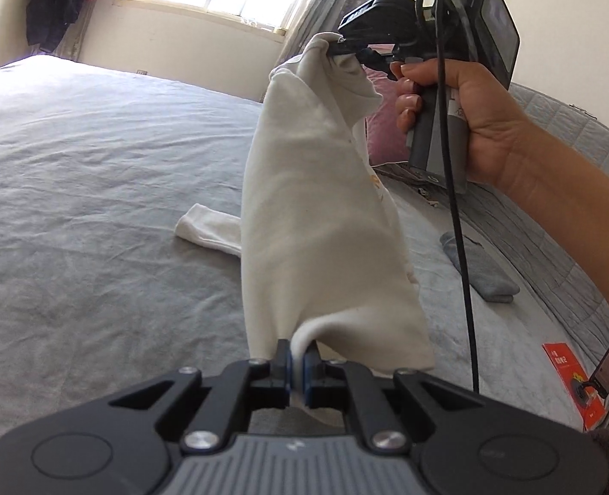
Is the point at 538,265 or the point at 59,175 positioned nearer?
the point at 59,175

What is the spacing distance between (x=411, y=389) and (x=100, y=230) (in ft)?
1.115

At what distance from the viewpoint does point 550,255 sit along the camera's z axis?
75.1 cm

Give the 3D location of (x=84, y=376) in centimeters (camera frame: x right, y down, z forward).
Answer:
(-15.3, 8.7, 17.1)

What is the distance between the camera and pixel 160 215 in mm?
370

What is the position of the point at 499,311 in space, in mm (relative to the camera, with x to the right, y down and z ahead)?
(414, 128, 577)

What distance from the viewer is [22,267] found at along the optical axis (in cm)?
20.9

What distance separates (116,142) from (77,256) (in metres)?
0.339

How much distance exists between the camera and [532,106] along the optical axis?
0.933m

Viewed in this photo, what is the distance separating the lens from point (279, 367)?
10.2 cm

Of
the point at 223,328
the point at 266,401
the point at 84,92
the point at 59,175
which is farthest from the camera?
the point at 84,92

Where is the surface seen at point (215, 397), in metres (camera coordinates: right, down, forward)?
(-0.023, 0.039, 0.075)

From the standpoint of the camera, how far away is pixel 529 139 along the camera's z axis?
145mm

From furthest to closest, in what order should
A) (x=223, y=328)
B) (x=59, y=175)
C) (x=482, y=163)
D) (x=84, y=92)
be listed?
(x=84, y=92) → (x=59, y=175) → (x=223, y=328) → (x=482, y=163)

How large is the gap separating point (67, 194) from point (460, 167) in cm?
42.2

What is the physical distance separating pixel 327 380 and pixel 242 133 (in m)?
0.857

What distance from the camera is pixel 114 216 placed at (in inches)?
12.91

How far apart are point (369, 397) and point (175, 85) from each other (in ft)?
4.789

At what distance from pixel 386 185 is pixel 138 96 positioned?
2.785 feet

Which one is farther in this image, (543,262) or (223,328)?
(543,262)

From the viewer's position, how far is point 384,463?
0.050 meters

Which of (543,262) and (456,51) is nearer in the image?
(456,51)

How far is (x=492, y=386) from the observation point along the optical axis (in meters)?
0.352
